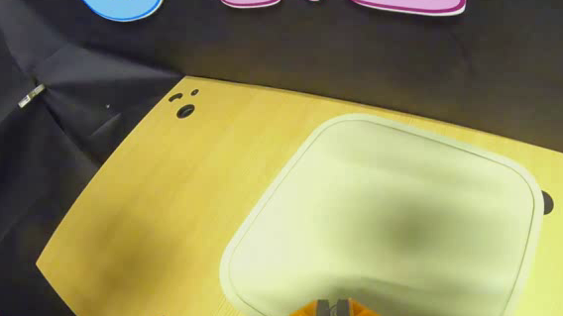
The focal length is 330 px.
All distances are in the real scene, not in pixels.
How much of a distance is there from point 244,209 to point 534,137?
559mm

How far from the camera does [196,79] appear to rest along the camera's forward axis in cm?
92.0

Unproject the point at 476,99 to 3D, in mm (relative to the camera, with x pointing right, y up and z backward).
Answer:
(307, 111, -441)

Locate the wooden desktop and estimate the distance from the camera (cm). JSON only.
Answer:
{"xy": [161, 199], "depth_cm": 64.5}

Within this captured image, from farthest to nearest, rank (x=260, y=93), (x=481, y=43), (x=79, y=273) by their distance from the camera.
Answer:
(x=260, y=93) → (x=79, y=273) → (x=481, y=43)

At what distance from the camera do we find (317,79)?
2.065ft

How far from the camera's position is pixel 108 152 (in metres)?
1.085

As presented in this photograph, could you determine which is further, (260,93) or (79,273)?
(260,93)

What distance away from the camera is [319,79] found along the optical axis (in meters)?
0.627

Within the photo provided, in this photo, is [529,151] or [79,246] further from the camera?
[79,246]

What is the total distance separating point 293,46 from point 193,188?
36.6 cm

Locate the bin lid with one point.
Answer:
[389, 219]

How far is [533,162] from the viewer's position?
1.526 ft

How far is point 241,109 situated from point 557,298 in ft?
2.556

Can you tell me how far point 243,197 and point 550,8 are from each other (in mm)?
577

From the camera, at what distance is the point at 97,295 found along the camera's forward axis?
52.5 centimetres

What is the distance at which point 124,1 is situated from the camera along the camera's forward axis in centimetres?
52.2

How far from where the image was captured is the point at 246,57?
0.647 m

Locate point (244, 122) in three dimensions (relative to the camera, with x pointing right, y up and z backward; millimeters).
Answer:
(-86, 92, -731)
